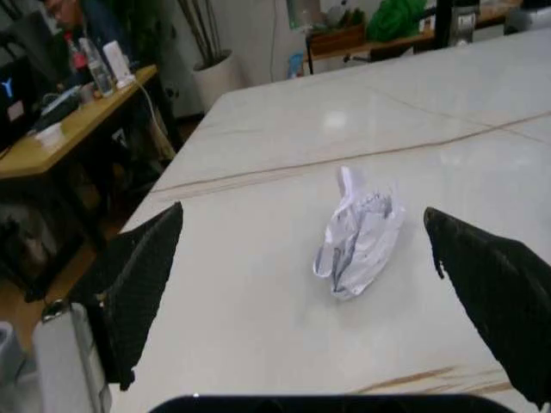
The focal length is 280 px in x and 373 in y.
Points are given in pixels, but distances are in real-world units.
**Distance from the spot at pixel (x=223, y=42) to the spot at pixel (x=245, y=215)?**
~235.5 cm.

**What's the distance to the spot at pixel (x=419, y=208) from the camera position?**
~36.4 cm.

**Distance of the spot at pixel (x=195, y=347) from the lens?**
~33.3 cm.

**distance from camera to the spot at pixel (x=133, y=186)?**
~194.4 cm.

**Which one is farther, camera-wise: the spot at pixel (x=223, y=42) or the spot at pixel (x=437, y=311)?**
The spot at pixel (x=223, y=42).

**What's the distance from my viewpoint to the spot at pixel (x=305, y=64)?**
~208.6 cm.

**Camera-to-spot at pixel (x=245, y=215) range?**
~45.7 cm.

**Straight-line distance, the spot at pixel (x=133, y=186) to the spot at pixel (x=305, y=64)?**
~140.8 cm.

